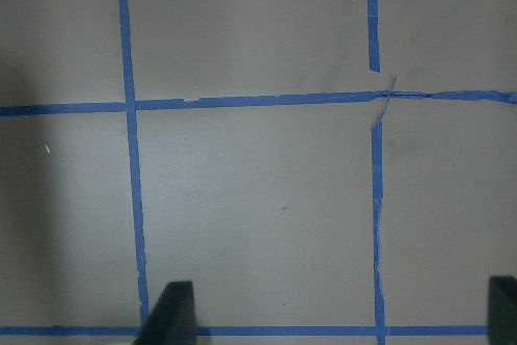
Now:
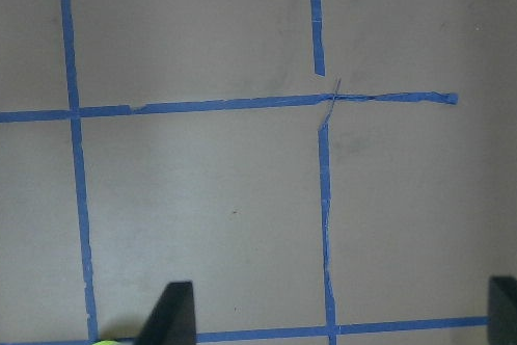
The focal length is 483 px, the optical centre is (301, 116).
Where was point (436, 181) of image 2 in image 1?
[494, 183]
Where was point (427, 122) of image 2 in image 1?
[486, 121]
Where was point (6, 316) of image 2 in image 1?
[63, 300]
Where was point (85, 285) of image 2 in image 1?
[138, 274]
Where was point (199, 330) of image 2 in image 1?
[247, 324]
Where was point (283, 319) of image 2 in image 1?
[332, 317]
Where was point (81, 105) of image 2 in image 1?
[137, 98]
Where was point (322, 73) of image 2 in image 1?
[377, 69]
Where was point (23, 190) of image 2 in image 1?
[80, 180]
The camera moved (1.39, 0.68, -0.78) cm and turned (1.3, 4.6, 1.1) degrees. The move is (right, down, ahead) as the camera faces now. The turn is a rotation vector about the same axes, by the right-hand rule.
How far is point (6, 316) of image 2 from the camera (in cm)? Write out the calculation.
Match in image 1: (63, 300)
Lens distortion: small
With the camera's turn undone = (63, 300) rotated by (-1.3, -4.6, -1.1) degrees = (14, 326)
Parallax in y = 326 - 316 = 10 px
Pixels from centre = 326 - 116 = 210 px
Depth = (focal length * move down - pixels from centre * move ahead) / parallax = (483 * 0.68 - 210 * (-0.78)) / 10 = (328.44 - (-163.8)) / 10 = 492.24 / 10 = 49.2 cm
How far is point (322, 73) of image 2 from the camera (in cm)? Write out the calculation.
Match in image 1: (377, 69)
Lens distortion: small
With the camera's turn undone = (377, 69) rotated by (-1.3, -4.6, -1.1) degrees = (337, 79)
Parallax in x = 337 - 322 = 15 px
Pixels from centre = 337 - 301 = 36 px
Depth = (focal length * move right - pixels from centre * move ahead) / parallax = (483 * 1.39 - 36 * (-0.78)) / 15 = (671.37 - (-28.08)) / 15 = 699.45 / 15 = 46.6 cm
